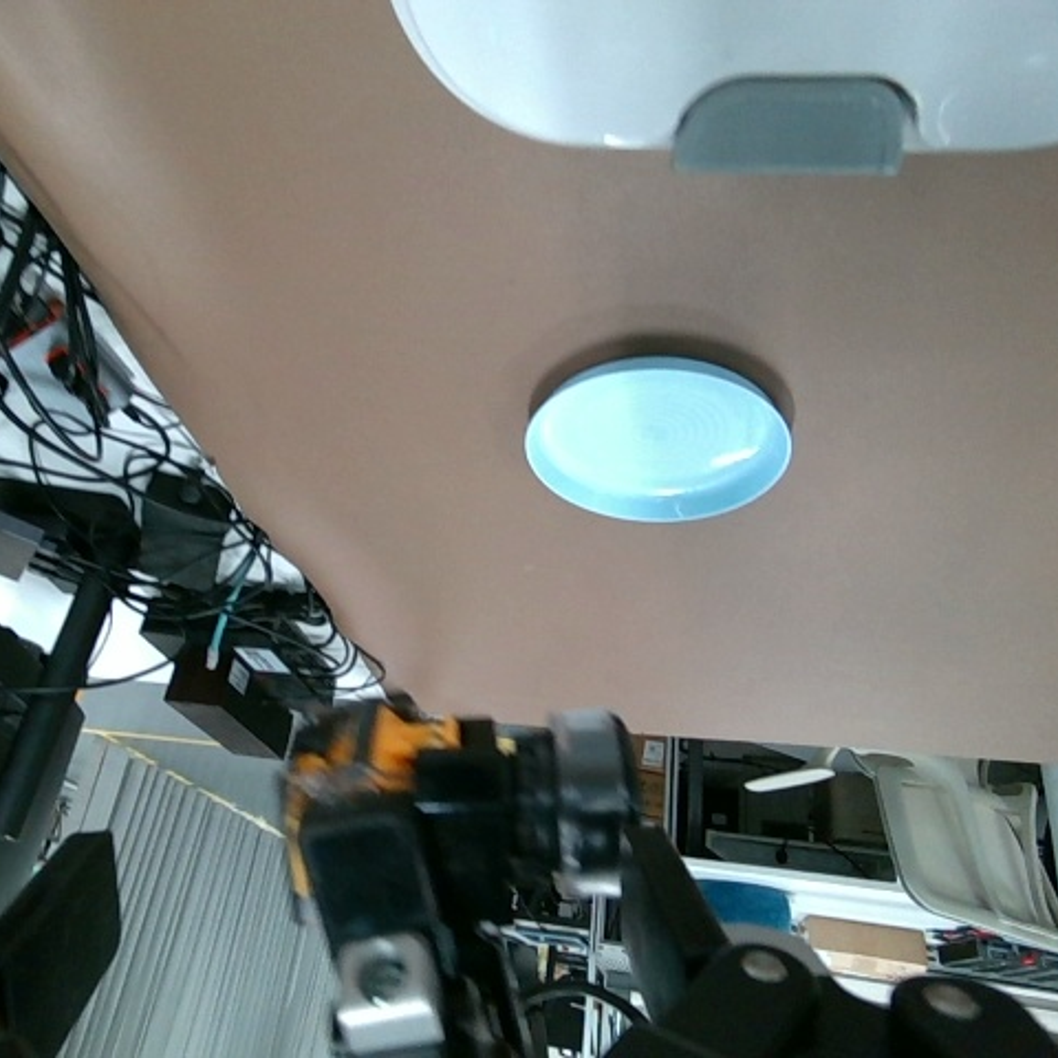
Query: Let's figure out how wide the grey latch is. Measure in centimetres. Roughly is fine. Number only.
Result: 3
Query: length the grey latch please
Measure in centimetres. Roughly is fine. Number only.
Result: 6
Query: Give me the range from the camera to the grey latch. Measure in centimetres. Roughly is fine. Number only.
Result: 24
